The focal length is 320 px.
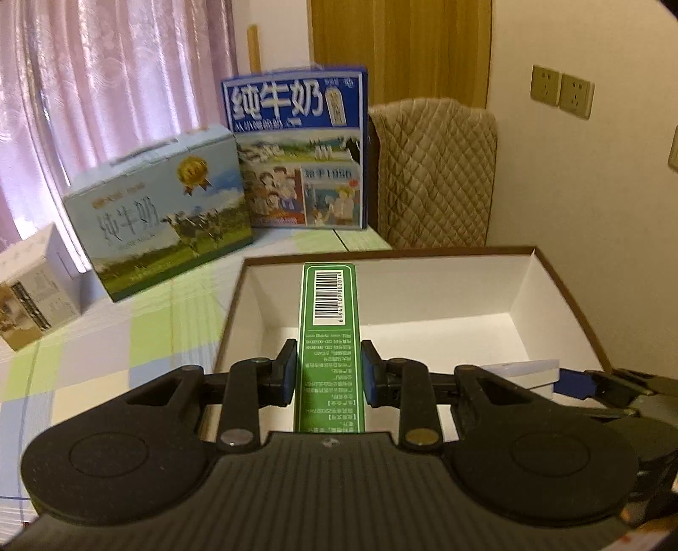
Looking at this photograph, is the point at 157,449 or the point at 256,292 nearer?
the point at 157,449

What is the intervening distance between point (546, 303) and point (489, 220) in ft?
2.101

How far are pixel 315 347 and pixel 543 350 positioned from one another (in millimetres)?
314

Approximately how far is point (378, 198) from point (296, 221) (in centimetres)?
19.4

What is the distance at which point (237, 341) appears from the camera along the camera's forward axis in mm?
284

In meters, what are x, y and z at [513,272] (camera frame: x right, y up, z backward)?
(0.225, -0.002, -0.346)

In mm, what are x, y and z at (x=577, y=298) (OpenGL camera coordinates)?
(644, -71, -642)

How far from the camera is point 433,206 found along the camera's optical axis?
731 millimetres

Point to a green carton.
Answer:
[329,339]

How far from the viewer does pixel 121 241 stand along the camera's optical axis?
39.9 cm

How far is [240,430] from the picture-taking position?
0.062 metres

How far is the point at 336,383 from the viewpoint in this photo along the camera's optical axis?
13.2cm

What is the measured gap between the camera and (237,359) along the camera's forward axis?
278 millimetres

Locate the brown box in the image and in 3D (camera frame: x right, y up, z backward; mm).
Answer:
[564, 293], at (250, -24, -272)

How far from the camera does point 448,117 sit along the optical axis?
632mm

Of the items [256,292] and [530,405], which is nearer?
[530,405]

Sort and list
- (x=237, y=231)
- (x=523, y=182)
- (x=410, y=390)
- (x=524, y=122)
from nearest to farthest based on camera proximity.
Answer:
(x=410, y=390)
(x=237, y=231)
(x=524, y=122)
(x=523, y=182)

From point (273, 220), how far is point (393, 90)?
374mm

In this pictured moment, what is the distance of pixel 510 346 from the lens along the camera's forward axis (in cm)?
35.7
